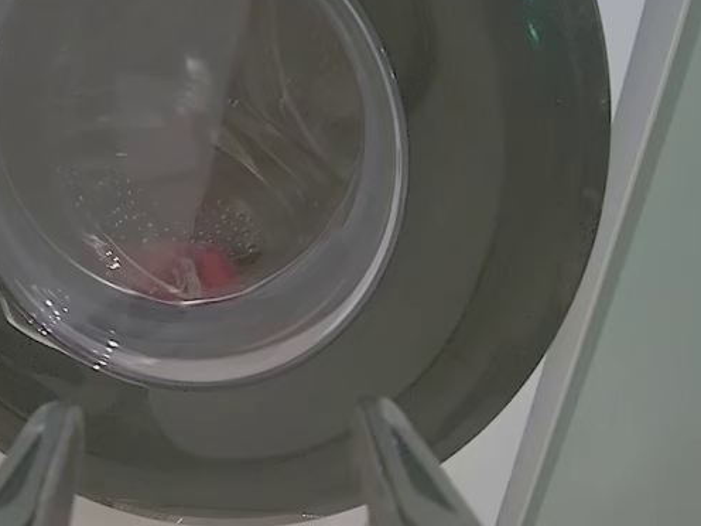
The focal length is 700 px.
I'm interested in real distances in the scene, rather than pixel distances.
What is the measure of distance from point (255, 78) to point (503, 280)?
8.41 inches

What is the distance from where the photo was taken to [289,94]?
19.02 inches

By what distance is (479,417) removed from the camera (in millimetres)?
438

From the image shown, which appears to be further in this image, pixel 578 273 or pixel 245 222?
pixel 245 222

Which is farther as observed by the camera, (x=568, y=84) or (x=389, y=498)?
(x=568, y=84)

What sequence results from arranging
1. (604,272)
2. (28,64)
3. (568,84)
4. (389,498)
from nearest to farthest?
(389,498)
(568,84)
(28,64)
(604,272)

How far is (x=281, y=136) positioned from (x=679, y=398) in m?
0.410

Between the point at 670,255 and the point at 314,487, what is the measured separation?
0.324m

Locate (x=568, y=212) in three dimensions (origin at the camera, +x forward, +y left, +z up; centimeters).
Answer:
(37.1, -10.7, 2.4)

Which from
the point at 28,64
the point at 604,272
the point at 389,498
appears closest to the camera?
the point at 389,498

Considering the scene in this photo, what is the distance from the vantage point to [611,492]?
0.669 metres

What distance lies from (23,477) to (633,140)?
52.5cm

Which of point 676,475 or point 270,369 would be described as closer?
point 270,369

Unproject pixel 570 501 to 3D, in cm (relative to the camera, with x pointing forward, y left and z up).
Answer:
(66.7, -20.4, -22.3)

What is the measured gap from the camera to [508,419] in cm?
60.3

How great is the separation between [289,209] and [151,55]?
14.4cm

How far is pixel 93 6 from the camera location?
17.54 inches

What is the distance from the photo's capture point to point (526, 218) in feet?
1.261

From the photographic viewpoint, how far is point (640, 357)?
607 mm

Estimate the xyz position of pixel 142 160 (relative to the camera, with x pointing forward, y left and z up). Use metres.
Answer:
(0.501, 0.153, 0.076)

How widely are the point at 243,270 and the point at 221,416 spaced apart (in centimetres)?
11.5

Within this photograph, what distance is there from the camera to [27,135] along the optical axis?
477 millimetres

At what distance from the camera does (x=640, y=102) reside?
523 millimetres
